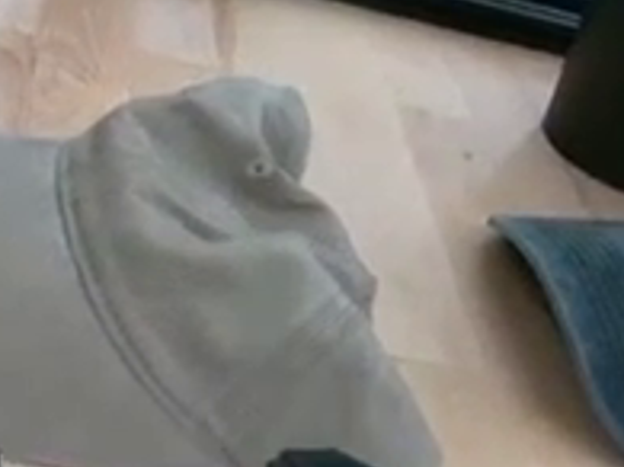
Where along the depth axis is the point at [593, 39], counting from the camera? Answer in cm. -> It's about 56.5 centimeters away.
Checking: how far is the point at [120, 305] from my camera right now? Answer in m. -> Approximately 0.307 meters.
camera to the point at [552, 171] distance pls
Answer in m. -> Somewhere near 0.572 meters.
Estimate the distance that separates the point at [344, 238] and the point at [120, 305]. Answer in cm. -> Straight line: 9.8 centimeters.
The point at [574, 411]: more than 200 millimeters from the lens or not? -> Yes
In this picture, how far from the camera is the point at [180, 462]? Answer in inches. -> 12.2 inches or so.
